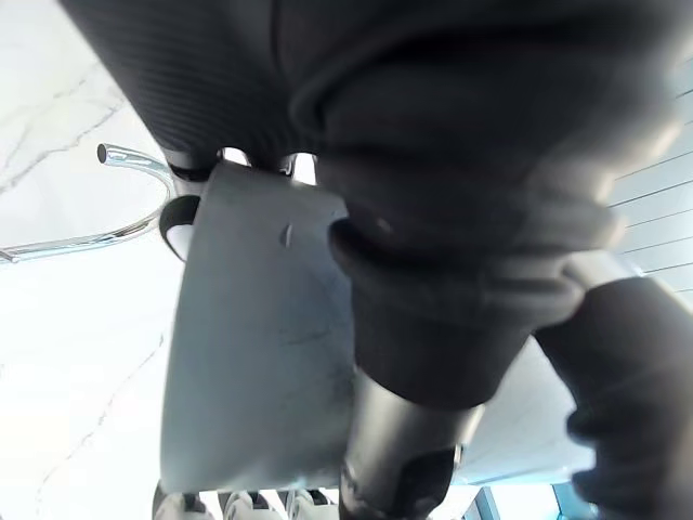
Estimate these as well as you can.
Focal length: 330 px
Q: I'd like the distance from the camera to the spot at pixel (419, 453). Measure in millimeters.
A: 72 mm.
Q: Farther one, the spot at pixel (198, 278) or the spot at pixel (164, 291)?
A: The spot at pixel (164, 291).
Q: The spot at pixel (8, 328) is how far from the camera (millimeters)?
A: 442 mm.
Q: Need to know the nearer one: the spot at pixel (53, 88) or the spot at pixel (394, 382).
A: The spot at pixel (394, 382).
